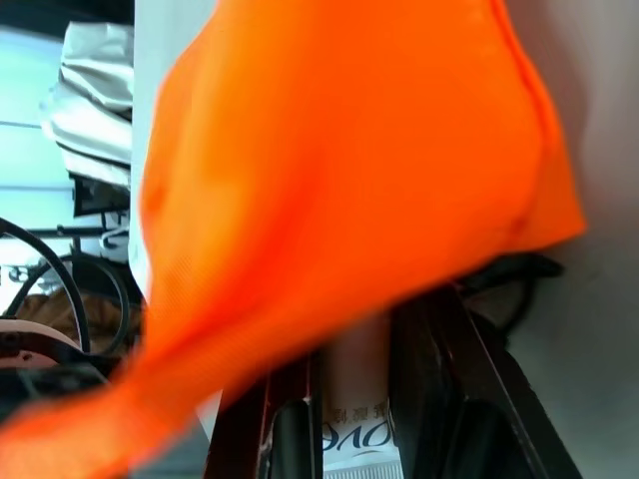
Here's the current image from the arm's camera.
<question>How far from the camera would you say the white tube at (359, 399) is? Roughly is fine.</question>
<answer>It's roughly 78 mm from the lens.</answer>
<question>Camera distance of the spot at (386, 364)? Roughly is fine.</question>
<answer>About 76 mm.</answer>
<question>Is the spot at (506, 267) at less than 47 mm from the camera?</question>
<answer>no</answer>
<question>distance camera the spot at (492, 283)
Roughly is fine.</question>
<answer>Roughly 77 mm from the viewpoint.</answer>
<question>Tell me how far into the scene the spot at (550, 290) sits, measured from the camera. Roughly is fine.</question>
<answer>It's roughly 74 mm from the lens.</answer>
